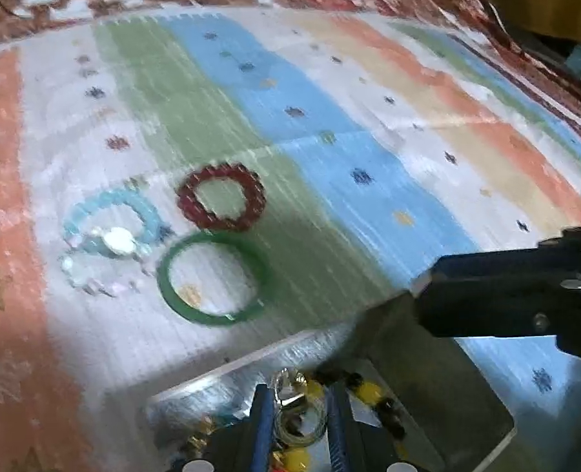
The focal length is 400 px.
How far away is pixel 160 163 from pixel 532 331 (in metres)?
0.301

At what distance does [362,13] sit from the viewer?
2.667ft

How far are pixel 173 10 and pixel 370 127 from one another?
0.433 m

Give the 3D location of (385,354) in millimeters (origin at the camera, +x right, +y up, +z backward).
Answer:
(54, -66, -214)

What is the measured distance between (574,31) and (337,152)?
1076 mm

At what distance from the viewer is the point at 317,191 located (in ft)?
1.095

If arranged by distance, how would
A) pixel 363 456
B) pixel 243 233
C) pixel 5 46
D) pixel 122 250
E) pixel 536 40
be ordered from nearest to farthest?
pixel 363 456 < pixel 122 250 < pixel 243 233 < pixel 5 46 < pixel 536 40

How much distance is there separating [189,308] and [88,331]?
6.4 cm

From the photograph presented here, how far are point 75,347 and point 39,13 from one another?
0.675m

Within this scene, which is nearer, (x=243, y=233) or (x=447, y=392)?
(x=447, y=392)

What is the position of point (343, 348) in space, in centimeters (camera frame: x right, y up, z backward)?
(2.8, -5.9, -20.1)

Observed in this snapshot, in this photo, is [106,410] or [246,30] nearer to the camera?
[106,410]

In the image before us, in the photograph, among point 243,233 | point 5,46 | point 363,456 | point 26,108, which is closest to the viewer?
point 363,456

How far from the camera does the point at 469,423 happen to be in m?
0.167

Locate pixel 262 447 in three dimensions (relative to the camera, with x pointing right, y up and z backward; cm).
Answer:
(-0.7, -4.9, -8.3)

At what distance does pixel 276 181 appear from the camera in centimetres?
33.2

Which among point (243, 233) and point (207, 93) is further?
point (207, 93)

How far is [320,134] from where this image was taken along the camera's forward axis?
1.299ft

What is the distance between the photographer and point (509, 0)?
1054mm

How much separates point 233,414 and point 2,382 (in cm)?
13.7

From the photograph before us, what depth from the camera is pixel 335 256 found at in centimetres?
28.9

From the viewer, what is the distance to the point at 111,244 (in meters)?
0.238

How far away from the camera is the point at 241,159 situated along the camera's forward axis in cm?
34.3
